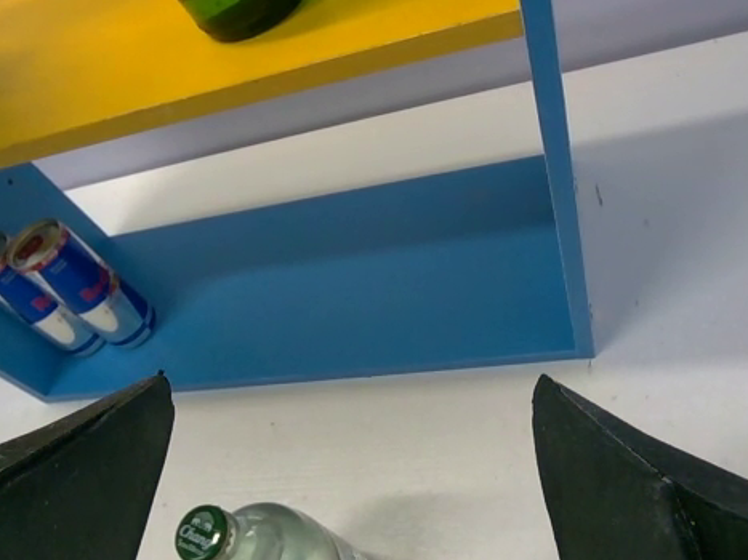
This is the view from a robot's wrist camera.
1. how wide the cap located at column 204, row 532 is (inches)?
1.1 in
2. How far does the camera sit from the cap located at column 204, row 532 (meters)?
0.287 m
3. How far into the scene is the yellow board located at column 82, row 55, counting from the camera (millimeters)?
348 mm
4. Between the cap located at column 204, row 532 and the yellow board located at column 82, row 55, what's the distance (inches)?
10.5 in
